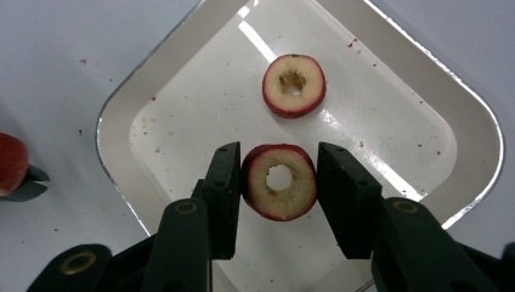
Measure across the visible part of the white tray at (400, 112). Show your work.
True span ~ 18.1 cm
Edges: (99, 118), (488, 110)
Span in pixels = sqrt((488 - 99)**2 + (118 - 110)**2) = 389 px
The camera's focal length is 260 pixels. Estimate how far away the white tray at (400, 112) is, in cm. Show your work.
Depth = focal length * true span / span in pixels = 260 * 18.1 / 389 = 12.1 cm
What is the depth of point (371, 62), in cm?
12.7
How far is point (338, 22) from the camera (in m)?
0.133
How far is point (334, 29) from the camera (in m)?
0.133
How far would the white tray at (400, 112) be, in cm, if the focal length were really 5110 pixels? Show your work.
Depth = focal length * true span / span in pixels = 5110 * 18.1 / 389 = 237.8 cm
